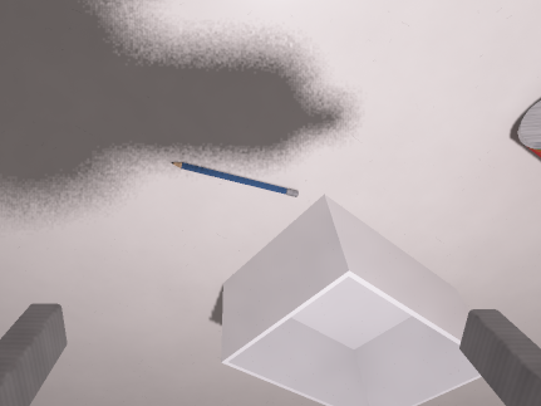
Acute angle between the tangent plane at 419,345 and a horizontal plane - 90 degrees
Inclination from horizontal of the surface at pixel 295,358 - 90 degrees
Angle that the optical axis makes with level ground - 53 degrees
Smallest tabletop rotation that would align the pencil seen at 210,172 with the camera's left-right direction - 20 degrees
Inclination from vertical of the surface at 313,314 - 90 degrees
